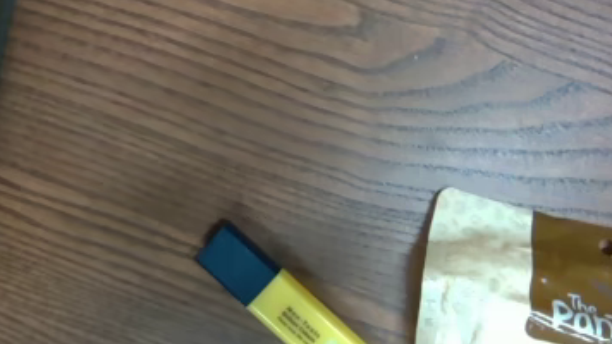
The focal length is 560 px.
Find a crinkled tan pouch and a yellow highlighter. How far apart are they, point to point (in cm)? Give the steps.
Crinkled tan pouch: at (595, 324), depth: about 22.5 cm
Yellow highlighter: at (255, 279), depth: about 25.2 cm
Difference in the image plane: about 14.0 cm
Depth difference = 25.2 - 22.5 = 2.7 cm
Total distance = sqrt(difference in the image plane^2 + depth difference^2) = sqrt(14.0^2 + 2.7^2) = 14.3 cm
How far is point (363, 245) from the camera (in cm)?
26.3
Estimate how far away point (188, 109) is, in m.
0.26
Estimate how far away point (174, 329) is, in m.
0.28
